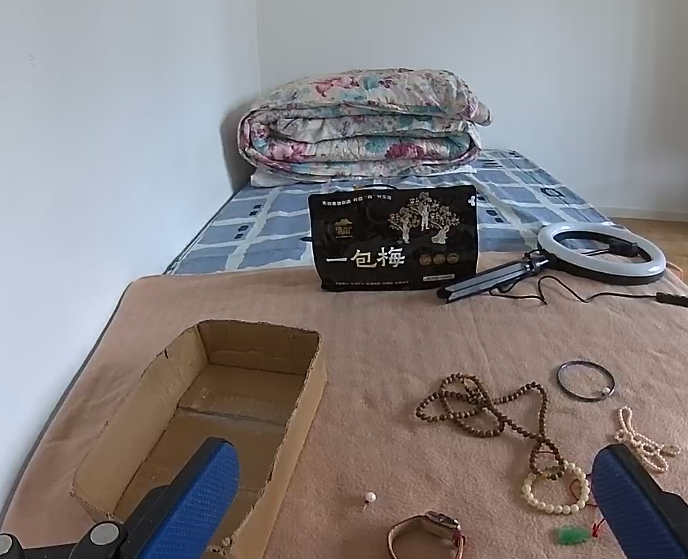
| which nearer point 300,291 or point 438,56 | Point 300,291. |
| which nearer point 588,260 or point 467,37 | Point 588,260. |
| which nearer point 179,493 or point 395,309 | Point 179,493. |
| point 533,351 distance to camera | 18.7 in. |
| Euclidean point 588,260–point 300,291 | 18.2 in. |
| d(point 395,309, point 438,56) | 52.6 in. |
